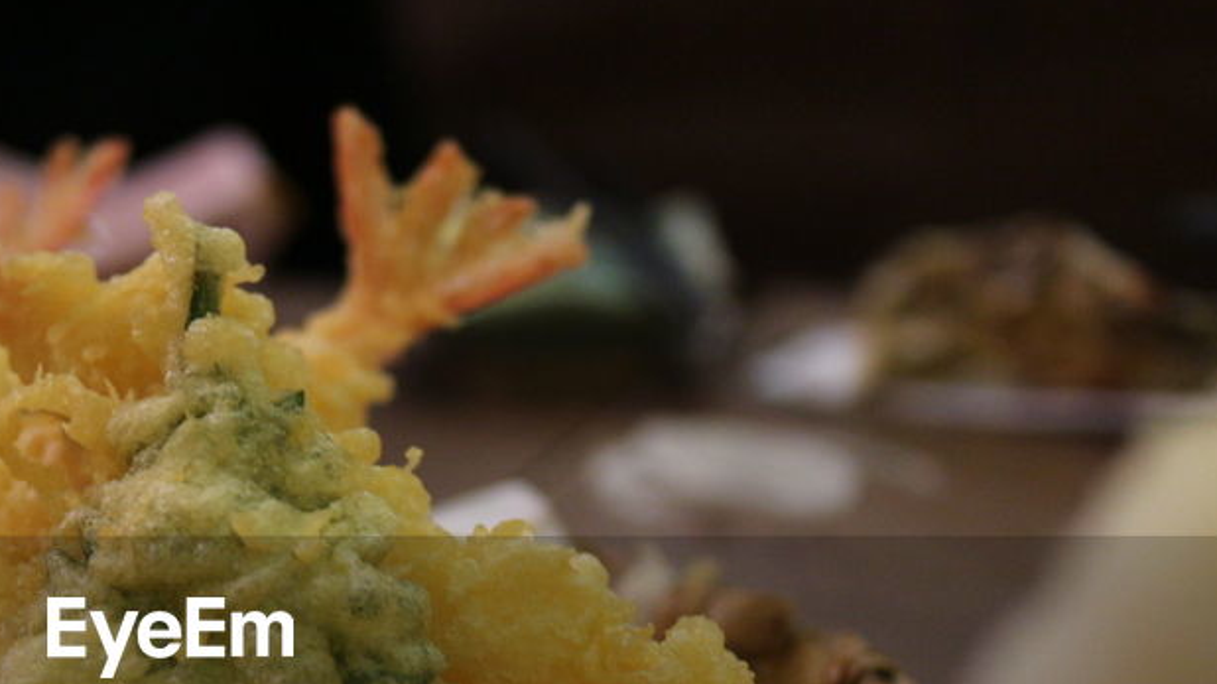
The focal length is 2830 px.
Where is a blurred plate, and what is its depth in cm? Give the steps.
Pixel: (942, 401)
Endpoints: (745, 371), (1200, 407)
Size in the image = √((1200 − 745)² + (407 − 371)²) = 456 px
Physical size ≈ 12.8 cm
Distance = focal length × physical size ÷ size in the image = 2830 × 12.8 ÷ 456 = 79.4 cm
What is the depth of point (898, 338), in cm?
82.6
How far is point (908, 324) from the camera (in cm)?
83.1
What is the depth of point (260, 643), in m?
0.356
